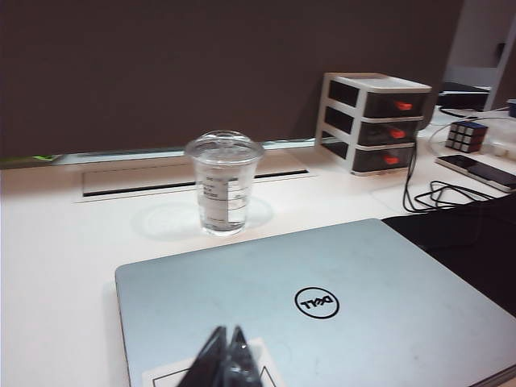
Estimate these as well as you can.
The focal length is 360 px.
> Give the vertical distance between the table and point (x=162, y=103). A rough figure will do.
102 millimeters
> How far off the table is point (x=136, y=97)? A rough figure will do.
113 millimeters
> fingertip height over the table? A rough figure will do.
171 millimeters
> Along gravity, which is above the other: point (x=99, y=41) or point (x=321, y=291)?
point (x=99, y=41)
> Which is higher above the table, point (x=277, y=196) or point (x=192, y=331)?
point (x=192, y=331)
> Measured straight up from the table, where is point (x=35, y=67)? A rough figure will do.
159 millimeters
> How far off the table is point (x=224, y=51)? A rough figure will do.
191 millimeters
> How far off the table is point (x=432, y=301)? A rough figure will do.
19 millimeters
